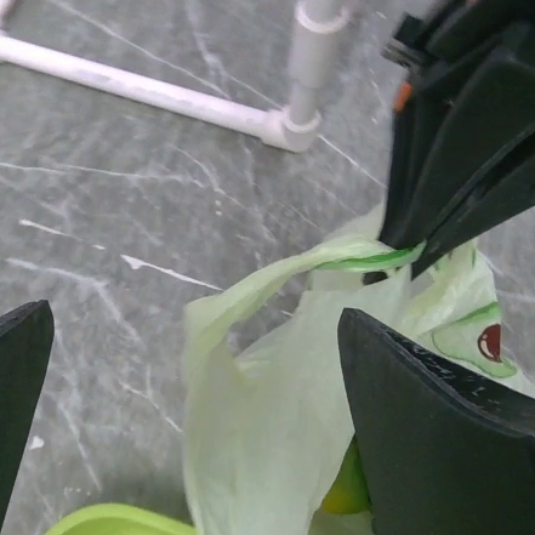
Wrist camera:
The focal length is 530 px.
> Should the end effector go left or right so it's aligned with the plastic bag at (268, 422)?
right
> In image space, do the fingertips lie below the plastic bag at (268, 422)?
no
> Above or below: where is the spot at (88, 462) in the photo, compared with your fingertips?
below
